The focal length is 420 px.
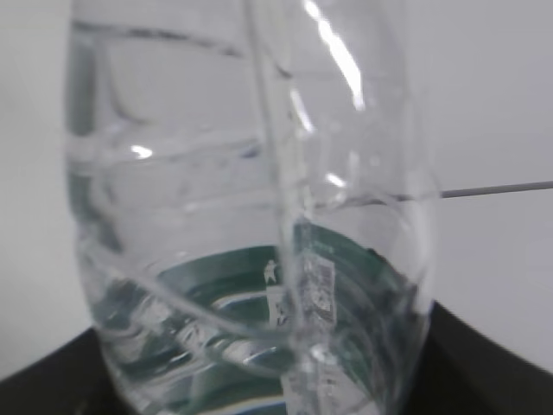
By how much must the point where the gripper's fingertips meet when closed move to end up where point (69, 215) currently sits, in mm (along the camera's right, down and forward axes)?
(-144, -9, 175)

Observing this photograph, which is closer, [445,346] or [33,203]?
[445,346]

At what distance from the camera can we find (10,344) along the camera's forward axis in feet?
0.763

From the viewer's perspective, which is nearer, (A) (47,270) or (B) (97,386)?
(B) (97,386)

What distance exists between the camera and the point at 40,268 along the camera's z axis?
26.6 cm

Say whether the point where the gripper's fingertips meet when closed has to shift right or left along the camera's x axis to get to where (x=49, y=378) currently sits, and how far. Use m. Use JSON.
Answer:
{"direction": "left", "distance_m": 0.035}

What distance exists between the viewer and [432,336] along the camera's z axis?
0.078 m

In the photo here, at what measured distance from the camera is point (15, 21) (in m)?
0.274

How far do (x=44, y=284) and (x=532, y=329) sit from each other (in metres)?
0.325

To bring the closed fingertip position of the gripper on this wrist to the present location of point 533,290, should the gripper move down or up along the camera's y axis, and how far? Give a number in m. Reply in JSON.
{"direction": "down", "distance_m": 0.042}

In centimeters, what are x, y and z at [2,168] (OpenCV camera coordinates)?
(-15.8, -1.4, 24.5)

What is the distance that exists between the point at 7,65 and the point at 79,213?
0.336 feet

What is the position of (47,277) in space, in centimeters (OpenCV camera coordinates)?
(-14.6, 5.5, 27.2)

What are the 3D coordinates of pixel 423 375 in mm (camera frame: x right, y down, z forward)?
(24, 30, 70)

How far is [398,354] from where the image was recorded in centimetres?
8.4

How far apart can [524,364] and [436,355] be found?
13mm

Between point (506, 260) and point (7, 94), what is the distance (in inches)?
13.36

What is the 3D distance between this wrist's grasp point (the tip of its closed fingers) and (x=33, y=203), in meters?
0.212

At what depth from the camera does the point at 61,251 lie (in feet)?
0.950

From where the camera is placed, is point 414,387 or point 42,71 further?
point 42,71

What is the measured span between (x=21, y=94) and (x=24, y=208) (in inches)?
2.86

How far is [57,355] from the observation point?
74mm

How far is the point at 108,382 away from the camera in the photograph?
65 mm

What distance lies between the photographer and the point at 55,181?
29.0 cm

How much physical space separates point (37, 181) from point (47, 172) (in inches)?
0.47
